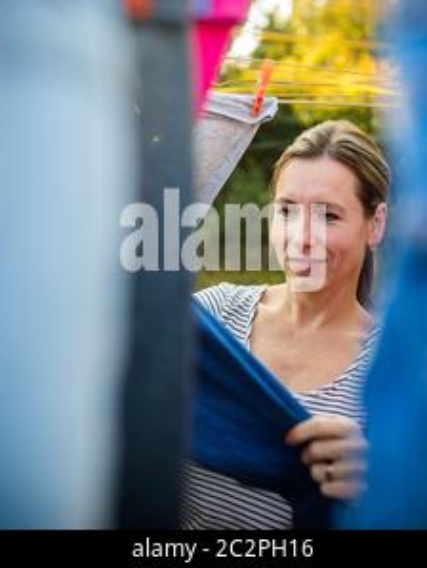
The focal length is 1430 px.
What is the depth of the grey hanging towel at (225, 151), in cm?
177.7
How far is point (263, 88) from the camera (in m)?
1.789
